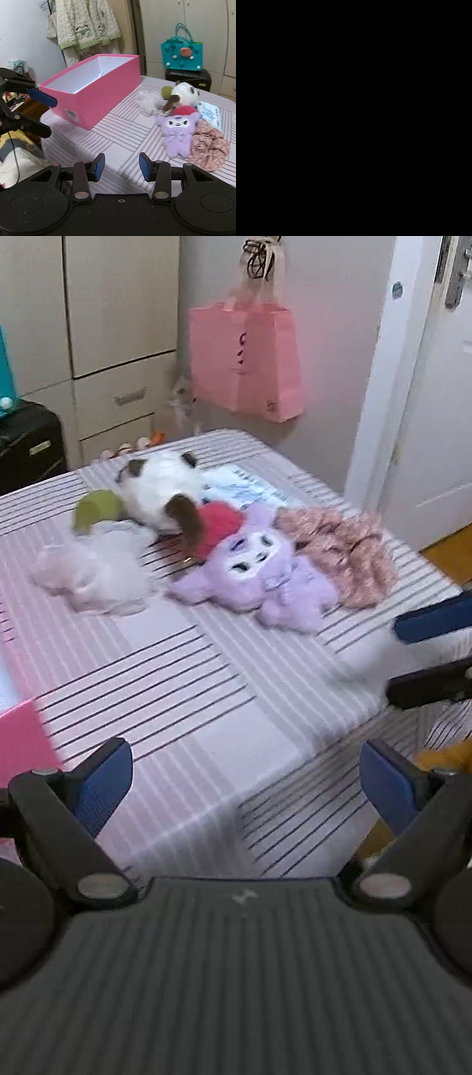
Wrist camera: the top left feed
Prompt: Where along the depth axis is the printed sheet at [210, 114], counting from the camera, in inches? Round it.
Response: 11in.

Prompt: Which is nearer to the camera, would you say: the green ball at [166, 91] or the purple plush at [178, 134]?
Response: The purple plush.

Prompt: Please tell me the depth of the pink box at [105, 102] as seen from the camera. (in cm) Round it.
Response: 35cm.

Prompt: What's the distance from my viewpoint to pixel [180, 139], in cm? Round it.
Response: 23cm.

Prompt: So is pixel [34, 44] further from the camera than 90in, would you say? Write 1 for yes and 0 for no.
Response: 0

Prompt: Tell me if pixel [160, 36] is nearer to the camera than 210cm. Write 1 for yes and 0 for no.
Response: 1

